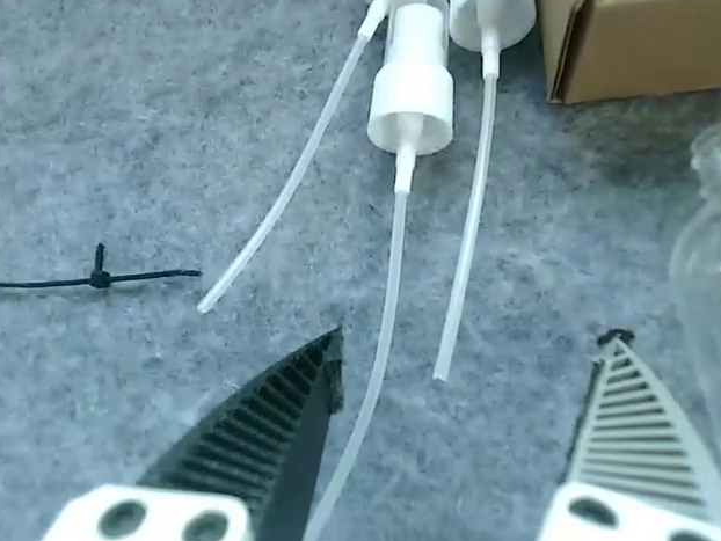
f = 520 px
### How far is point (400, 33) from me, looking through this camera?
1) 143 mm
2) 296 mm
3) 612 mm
1

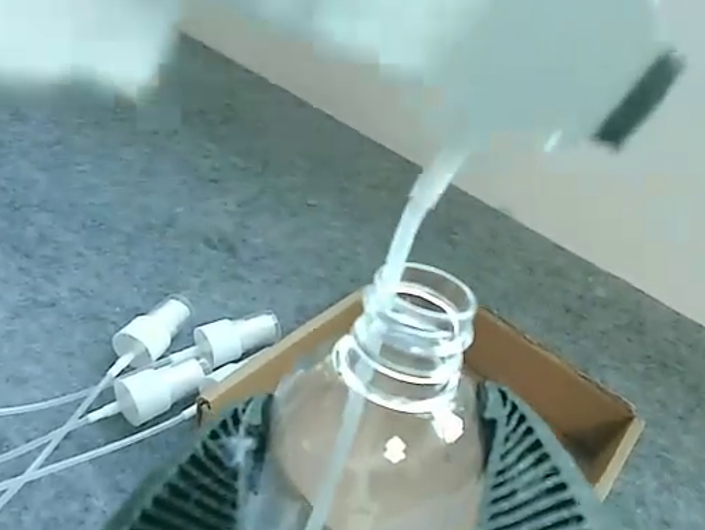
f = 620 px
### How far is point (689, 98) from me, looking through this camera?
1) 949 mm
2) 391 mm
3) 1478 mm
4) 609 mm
2

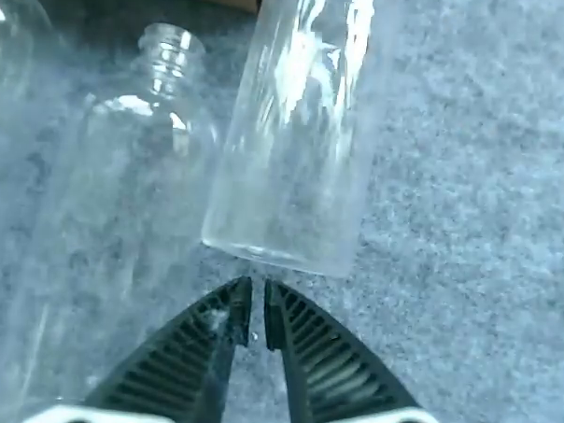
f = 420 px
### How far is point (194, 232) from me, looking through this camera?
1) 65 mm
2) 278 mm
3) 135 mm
3

